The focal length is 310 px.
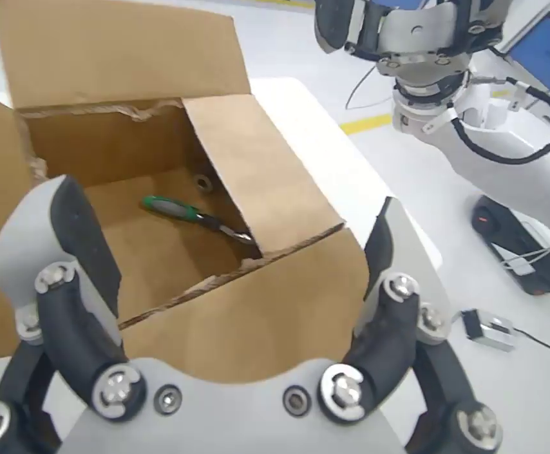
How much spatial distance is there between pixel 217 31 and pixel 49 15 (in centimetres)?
21.3

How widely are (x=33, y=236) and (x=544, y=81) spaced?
759.2 cm

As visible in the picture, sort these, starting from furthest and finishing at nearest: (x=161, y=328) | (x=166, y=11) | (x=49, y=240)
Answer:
(x=166, y=11) > (x=161, y=328) > (x=49, y=240)

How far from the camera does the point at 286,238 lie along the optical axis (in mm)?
348

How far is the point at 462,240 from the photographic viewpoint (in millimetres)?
1967

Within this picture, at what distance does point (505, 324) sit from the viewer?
5.085 feet

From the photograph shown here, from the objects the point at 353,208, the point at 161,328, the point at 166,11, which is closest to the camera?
the point at 161,328

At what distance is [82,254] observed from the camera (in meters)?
0.087

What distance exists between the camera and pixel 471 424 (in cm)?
7.6

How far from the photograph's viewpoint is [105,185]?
1.388ft

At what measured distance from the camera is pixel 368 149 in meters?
2.035

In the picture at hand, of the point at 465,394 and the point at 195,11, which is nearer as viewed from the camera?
the point at 465,394

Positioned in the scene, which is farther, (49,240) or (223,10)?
(223,10)

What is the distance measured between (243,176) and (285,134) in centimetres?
36.2

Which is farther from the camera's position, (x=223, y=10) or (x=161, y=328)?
(x=223, y=10)

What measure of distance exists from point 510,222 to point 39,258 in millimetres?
2286

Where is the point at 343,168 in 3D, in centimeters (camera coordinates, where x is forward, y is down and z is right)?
(72.7, -13.7, 15.8)

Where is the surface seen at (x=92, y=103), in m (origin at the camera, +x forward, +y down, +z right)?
(0.296, -0.134, -0.198)

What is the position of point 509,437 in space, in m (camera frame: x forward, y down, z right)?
(1.372, 0.851, 0.944)

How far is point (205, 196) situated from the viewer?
0.502m

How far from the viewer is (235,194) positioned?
0.351 metres

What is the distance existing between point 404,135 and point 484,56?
4263 mm

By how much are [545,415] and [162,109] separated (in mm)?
2081
